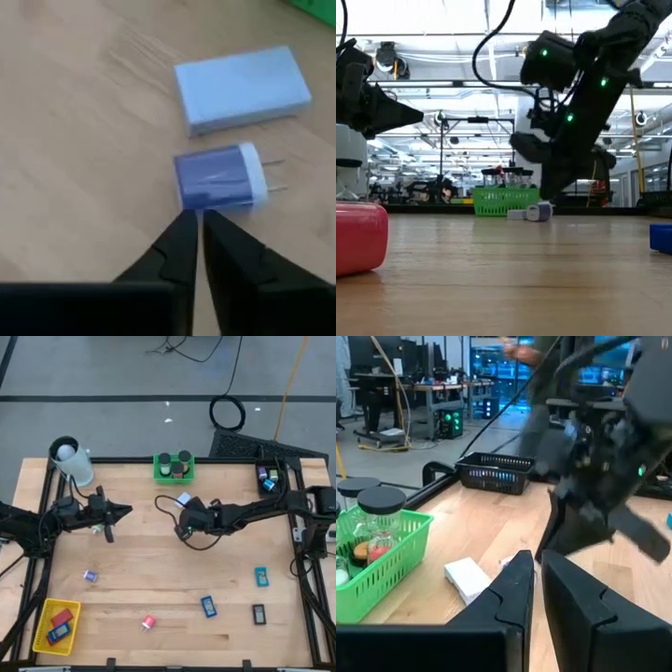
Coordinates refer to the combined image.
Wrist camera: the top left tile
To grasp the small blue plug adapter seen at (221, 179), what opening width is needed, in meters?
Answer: About 0.025m.
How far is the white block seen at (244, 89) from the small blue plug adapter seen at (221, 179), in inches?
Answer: About 2.1in.
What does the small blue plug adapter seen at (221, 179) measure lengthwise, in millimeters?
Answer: About 35mm.
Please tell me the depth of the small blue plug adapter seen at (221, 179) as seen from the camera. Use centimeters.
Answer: About 12.0cm.
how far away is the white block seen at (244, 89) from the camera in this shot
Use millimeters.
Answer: About 146mm.
